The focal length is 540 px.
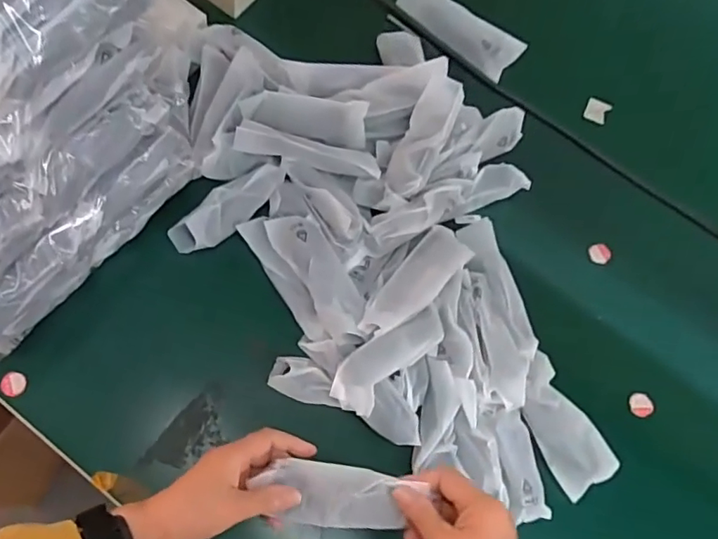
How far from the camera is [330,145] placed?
612mm

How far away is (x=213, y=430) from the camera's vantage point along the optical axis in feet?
1.674

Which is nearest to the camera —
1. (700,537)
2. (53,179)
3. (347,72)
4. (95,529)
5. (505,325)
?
(95,529)

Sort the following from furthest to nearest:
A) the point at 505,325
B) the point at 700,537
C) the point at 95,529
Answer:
the point at 700,537 > the point at 505,325 > the point at 95,529

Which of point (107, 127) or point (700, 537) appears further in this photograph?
point (700, 537)

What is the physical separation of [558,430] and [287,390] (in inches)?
10.53

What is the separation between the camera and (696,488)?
2.417 feet

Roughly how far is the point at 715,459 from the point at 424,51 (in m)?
0.602

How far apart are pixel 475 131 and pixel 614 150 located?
0.187m

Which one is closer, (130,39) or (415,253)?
(130,39)

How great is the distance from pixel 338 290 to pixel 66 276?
26.8 cm

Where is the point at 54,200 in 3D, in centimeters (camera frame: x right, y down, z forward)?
(-24.7, -5.6, 41.5)

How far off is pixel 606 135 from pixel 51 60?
63.5 centimetres

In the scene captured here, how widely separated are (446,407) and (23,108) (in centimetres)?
43.3

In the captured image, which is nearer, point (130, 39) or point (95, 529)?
point (95, 529)

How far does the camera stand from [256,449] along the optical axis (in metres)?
0.422

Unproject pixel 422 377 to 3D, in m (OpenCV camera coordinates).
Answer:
(0.061, 0.110, 0.551)

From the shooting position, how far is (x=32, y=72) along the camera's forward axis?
0.328 metres

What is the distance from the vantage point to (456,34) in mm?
722

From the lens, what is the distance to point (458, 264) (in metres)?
0.585

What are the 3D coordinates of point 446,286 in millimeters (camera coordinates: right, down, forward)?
(84, 20, 571)

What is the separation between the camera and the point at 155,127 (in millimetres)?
474

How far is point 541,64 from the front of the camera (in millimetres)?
746
